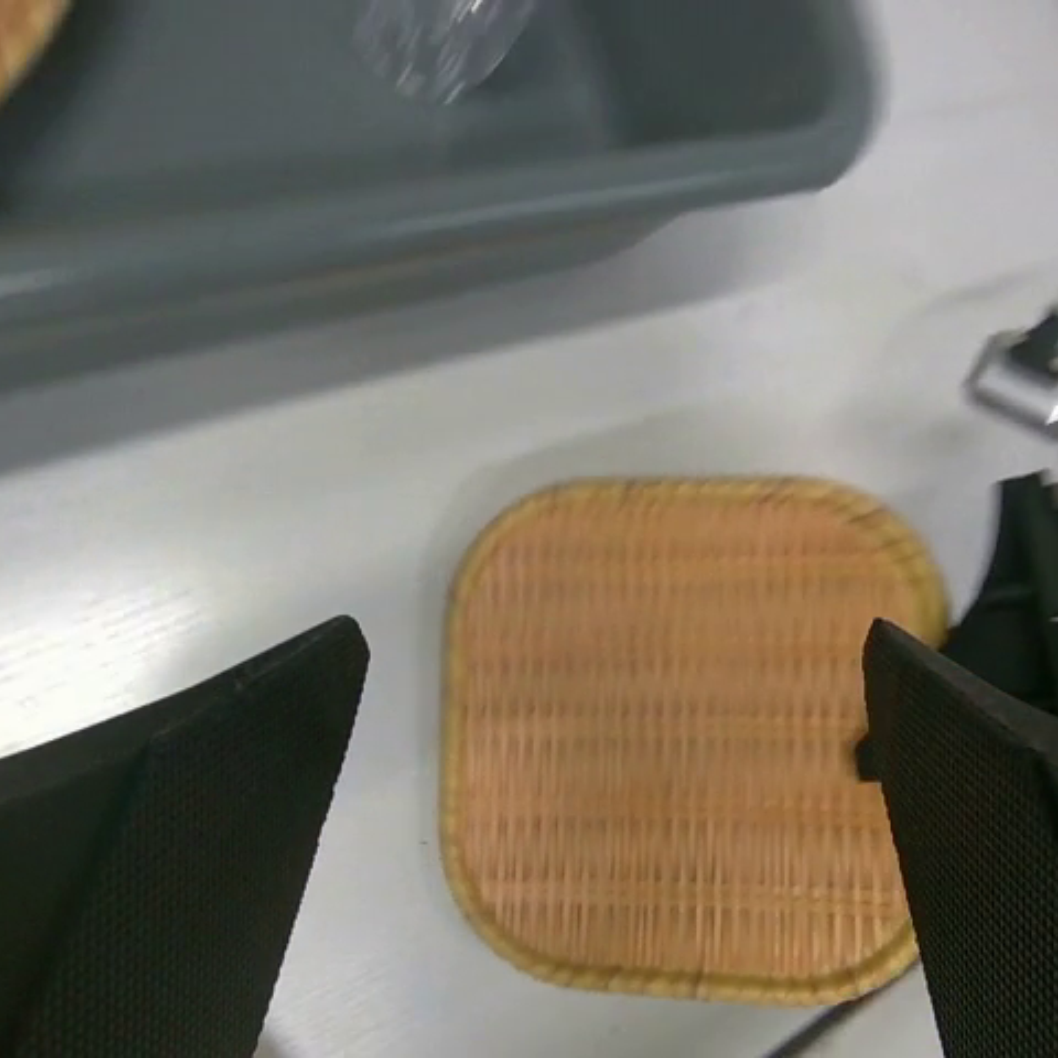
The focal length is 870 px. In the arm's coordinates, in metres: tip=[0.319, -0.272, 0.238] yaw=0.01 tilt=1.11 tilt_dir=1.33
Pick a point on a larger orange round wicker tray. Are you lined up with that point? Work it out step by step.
Larger orange round wicker tray: at (666, 832)
Spot straight below the gripper: (381, 662)
Offset right in the image ≈ 0.101 m
Offset up in the image ≈ -0.064 m
Image right, in the arm's axes = (cos(yaw), sin(yaw)) = (cos(0.01), sin(0.01)) = (1.000, 0.010)
Image up, in the arm's axes = (-sin(yaw), cos(yaw)) = (-0.010, 1.000)
Move = offset right * image right + offset up * image up = 0.101 * (1.000, 0.010) + (-0.064) * (-0.010, 1.000) = (0.102, -0.063) m
New position = tip + move = (0.319, -0.272) + (0.102, -0.063) = (0.421, -0.335) m
Length of the move = sqrt(0.102^2 + (-0.063)^2) = 0.120 m
Lined up (within 0.02 m)? 0.120 >= 0.02, so no
